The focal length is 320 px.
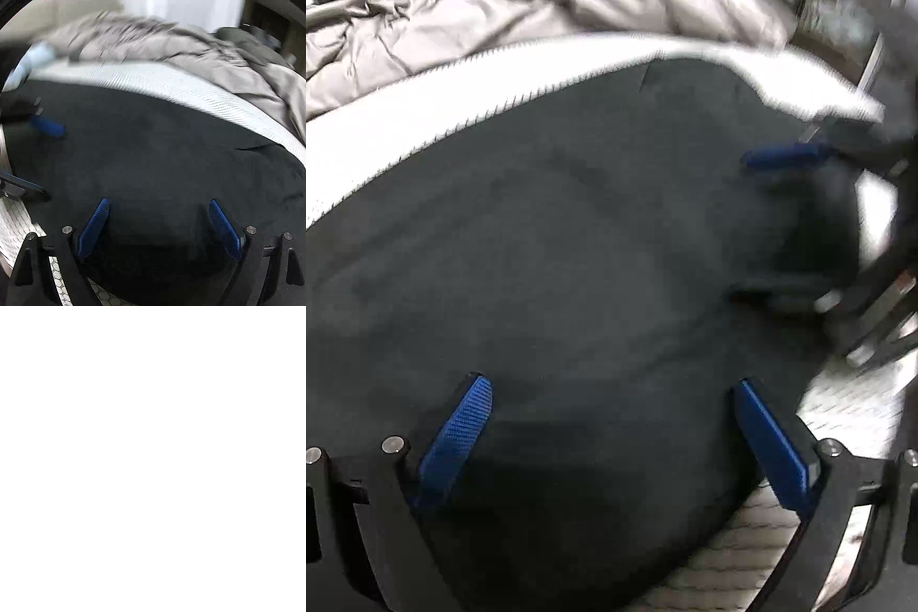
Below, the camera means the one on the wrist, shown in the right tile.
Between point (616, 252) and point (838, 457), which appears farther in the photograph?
point (616, 252)

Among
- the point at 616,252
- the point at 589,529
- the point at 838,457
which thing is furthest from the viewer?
the point at 616,252

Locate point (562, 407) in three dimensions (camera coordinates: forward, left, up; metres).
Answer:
(0.105, 0.017, -0.034)

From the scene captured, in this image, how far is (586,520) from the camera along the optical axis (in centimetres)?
8.8

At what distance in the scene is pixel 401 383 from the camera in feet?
0.327

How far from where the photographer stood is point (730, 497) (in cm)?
9.6

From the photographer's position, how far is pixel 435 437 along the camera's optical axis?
7.2 centimetres

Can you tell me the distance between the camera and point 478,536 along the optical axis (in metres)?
0.081

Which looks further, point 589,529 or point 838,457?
point 589,529

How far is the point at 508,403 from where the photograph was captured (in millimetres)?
104

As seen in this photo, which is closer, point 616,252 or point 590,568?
point 590,568

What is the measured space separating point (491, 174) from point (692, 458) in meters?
0.172

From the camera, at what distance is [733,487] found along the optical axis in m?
0.098

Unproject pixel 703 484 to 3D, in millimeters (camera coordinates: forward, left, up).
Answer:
(97, -31, -62)

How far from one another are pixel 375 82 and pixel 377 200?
25.6 cm

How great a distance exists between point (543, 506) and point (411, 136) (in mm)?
246

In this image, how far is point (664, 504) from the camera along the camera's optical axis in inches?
3.64

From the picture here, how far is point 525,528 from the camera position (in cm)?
8.4

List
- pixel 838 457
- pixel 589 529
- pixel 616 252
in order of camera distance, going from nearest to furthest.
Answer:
pixel 838 457 < pixel 589 529 < pixel 616 252

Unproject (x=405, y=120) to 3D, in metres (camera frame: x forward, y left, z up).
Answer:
(0.196, 0.172, 0.152)

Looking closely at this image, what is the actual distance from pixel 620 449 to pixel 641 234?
3.56 inches

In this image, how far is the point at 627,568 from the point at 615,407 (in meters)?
0.057
